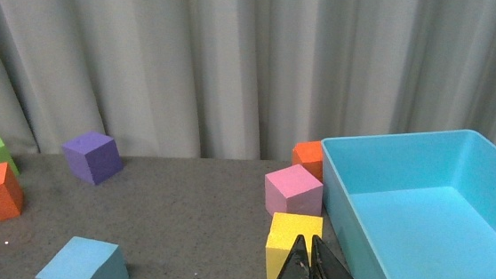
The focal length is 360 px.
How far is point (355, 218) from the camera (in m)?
0.362
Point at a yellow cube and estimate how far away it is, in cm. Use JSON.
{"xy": [288, 225], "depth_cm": 40.2}
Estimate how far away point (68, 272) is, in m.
0.352
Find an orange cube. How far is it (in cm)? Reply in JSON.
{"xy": [4, 192], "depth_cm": 49.2}
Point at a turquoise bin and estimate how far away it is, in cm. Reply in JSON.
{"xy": [444, 223], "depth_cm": 49.7}
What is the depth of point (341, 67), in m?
0.613
